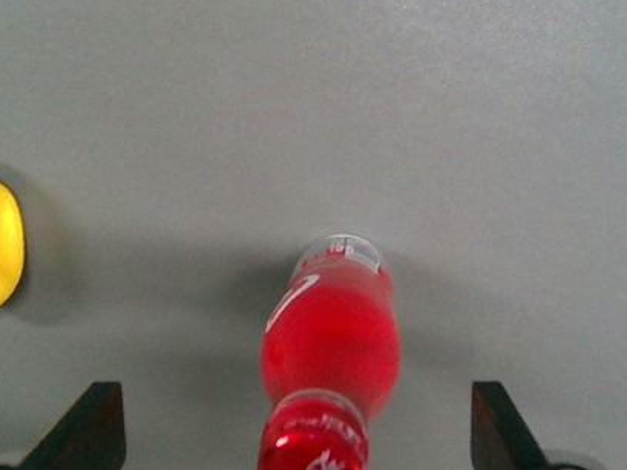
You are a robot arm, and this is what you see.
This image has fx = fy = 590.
1. Quick check: how far is point [3, 121] from the bottle at pixel [328, 397]?
The distance of point [3, 121] from the bottle at pixel [328, 397] is about 25.8 centimetres.
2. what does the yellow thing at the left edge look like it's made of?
Can't tell for sure, too little of it is in view, but it looks smooth and solid.
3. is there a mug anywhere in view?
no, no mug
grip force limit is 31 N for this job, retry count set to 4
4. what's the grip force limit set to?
31 N
5. Estimate the camera's range to the bottle at pixel [328, 397].
The depth of the bottle at pixel [328, 397] is 15.4 centimetres.
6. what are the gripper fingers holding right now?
nothing that I can see
7. Give the depth of point [411, 29] relative to the camera.
Seen from the camera, point [411, 29] lies at a depth of 29.5 centimetres.
8. How far away from the viewer does point [3, 121] sit?
From the lens, point [3, 121] is about 31.7 centimetres away.
